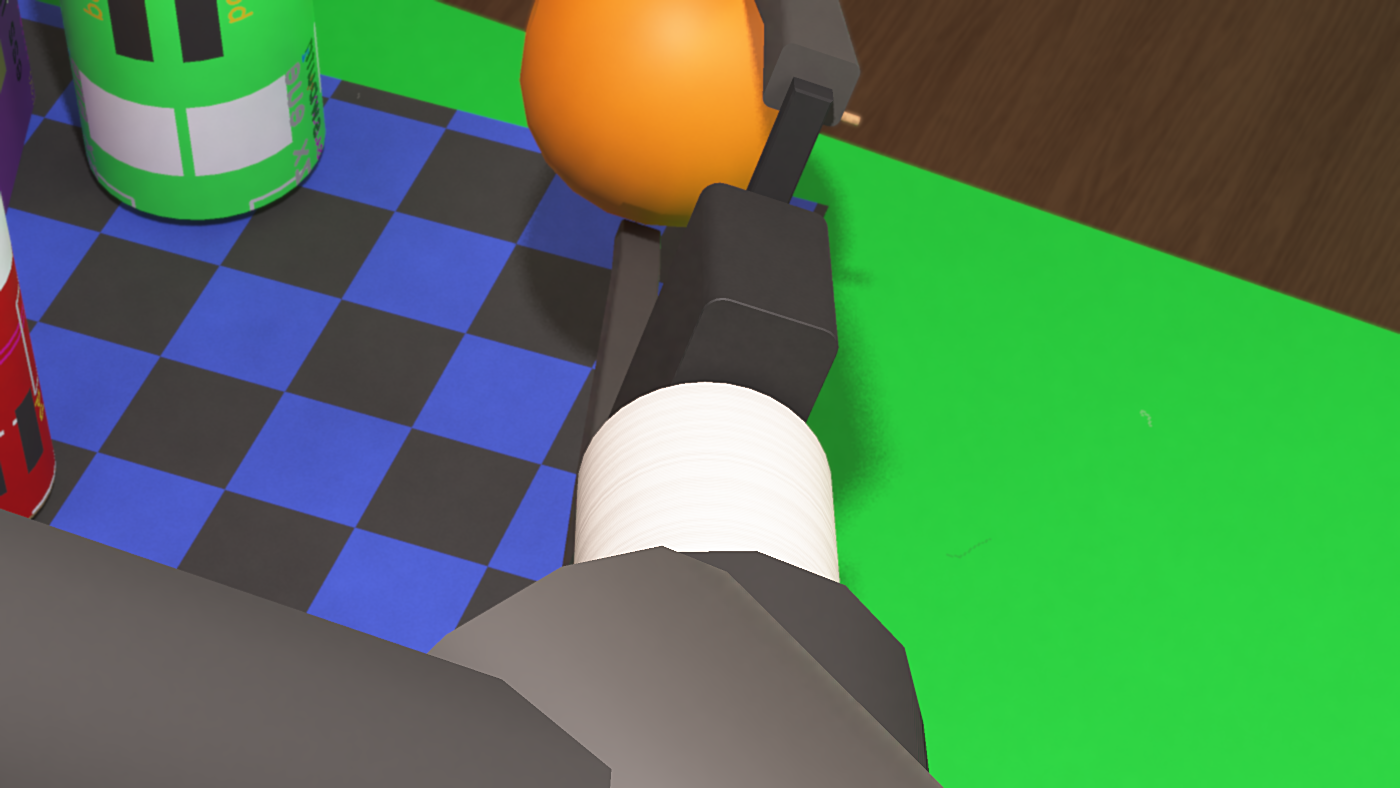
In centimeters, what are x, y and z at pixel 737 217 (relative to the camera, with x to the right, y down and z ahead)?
(0.7, -3.5, 61.8)

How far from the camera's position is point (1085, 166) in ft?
6.465

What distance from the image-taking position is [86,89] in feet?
2.931

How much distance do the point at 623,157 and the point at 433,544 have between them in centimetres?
14.7

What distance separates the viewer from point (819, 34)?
63.1 centimetres

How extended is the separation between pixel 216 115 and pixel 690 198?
0.193 meters

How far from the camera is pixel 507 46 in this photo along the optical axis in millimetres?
976

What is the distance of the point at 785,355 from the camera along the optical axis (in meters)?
0.595

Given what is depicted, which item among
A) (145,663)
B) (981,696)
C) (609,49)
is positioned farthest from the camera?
(981,696)

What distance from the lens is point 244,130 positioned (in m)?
0.893

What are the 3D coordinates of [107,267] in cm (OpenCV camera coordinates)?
(-17.1, -3.6, 90.7)

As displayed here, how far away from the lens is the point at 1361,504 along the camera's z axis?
0.854 m

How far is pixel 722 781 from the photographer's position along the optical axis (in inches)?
17.85

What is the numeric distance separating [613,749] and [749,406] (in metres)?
0.143

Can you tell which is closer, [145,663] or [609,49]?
[145,663]

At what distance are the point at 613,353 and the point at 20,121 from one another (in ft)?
0.907

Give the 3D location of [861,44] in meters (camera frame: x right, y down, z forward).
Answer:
(0.105, -0.227, 2.045)

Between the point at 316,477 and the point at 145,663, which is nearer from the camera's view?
the point at 145,663

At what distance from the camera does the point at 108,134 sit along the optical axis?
35.38 inches

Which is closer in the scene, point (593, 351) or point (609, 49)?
point (609, 49)

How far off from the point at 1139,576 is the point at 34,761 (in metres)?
0.465

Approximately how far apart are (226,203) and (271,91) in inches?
1.56

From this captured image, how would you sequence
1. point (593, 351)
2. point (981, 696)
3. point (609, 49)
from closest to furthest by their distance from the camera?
point (609, 49), point (981, 696), point (593, 351)
